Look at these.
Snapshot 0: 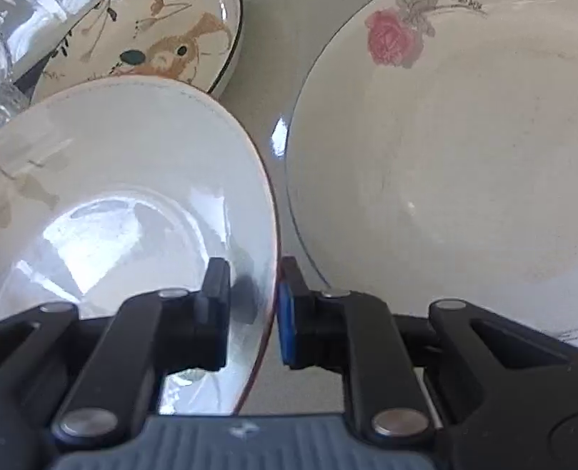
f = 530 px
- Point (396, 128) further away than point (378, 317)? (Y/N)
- Y
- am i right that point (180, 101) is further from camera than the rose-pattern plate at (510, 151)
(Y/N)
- N
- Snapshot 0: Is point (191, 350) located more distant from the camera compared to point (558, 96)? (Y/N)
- N
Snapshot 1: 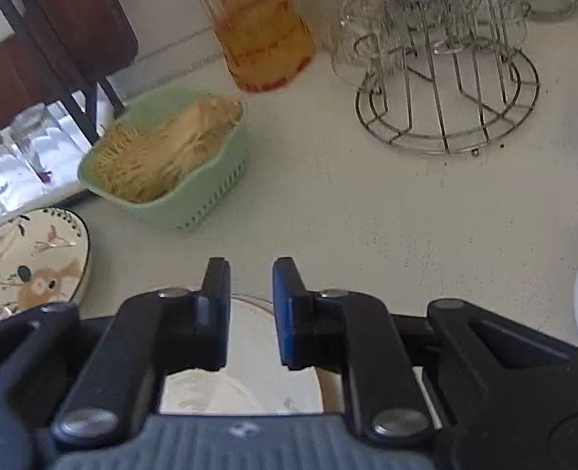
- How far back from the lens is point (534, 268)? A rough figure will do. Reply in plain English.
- It's about 32 cm away.
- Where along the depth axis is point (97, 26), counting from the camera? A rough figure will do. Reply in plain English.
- Roughly 48 cm.
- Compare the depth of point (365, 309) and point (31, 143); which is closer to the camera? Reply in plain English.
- That's point (365, 309).
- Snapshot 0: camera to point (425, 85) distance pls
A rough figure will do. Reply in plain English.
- I'd estimate 26 cm.
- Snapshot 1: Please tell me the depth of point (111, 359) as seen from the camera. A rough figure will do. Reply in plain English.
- 7 cm, roughly.
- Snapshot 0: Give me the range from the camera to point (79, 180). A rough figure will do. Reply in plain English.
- Roughly 20 cm.
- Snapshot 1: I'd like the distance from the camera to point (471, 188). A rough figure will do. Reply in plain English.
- I'd estimate 38 cm.
